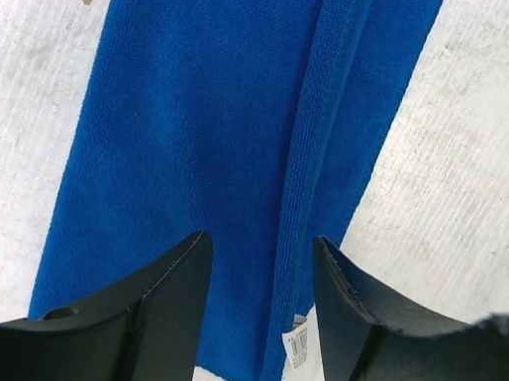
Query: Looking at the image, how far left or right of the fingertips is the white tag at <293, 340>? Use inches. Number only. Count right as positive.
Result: 0.6
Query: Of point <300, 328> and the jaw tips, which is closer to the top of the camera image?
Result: The jaw tips.
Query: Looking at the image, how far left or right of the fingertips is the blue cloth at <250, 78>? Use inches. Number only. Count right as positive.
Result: -0.3
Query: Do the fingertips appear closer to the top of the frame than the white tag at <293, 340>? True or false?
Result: True.
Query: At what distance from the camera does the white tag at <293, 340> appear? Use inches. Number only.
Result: 7.9
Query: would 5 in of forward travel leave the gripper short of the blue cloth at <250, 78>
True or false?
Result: False.
